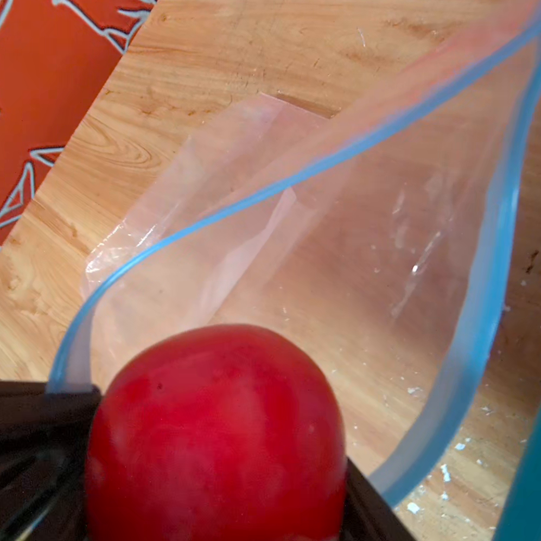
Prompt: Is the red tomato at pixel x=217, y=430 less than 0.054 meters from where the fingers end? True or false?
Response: True

